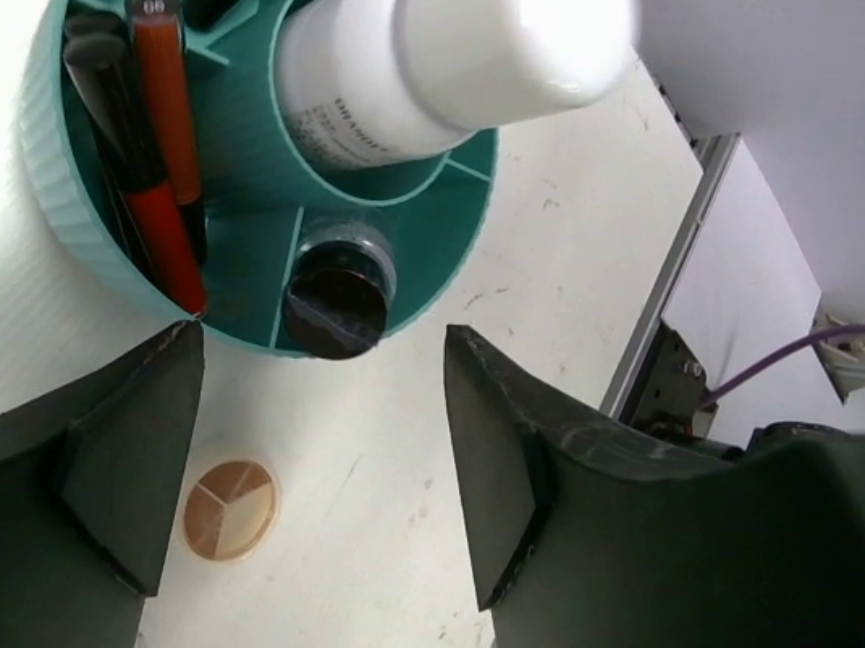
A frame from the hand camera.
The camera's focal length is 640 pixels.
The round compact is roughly 4cm across.
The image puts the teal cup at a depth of 15cm.
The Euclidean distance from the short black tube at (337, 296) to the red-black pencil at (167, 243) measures 5cm.
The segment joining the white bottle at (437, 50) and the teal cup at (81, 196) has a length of 9cm.
